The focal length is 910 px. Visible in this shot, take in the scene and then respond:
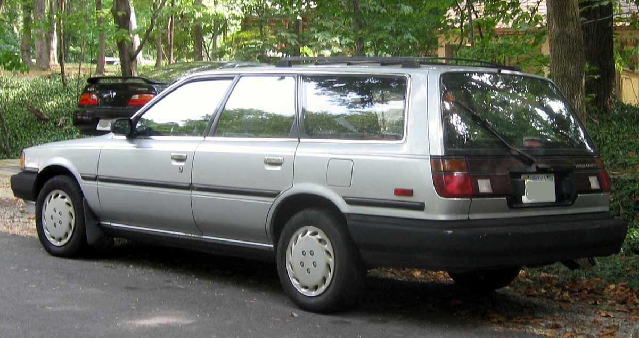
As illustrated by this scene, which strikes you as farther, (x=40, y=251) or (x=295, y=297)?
(x=40, y=251)

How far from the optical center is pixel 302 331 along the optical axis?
5559 millimetres

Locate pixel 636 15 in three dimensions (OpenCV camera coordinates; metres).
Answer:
(4.49, -2.17, 12.91)

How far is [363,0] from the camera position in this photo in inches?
667

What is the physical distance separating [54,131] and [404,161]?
1573cm

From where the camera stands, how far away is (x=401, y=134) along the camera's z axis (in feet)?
18.6

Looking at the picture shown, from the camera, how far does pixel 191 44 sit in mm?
45406

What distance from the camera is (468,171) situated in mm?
5457

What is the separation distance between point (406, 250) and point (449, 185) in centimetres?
48

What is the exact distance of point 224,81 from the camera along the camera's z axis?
6.95 m

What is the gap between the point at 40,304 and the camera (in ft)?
19.9

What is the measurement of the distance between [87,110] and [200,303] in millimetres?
10374

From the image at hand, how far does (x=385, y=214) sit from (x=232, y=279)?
202 centimetres

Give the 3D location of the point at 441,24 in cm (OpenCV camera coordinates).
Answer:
(185, -220, 1389)

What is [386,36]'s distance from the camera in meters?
14.7

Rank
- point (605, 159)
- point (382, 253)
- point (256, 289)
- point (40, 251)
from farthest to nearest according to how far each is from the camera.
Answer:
point (605, 159)
point (40, 251)
point (256, 289)
point (382, 253)

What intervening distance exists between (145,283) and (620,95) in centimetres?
1592

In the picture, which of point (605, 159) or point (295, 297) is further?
point (605, 159)

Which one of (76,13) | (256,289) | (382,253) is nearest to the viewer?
(382,253)

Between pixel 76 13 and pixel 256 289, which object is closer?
pixel 256 289

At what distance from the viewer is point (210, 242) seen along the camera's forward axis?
6.82 meters

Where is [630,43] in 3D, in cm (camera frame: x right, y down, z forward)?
(845, -339, 2475)

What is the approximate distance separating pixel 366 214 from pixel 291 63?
5.14 ft
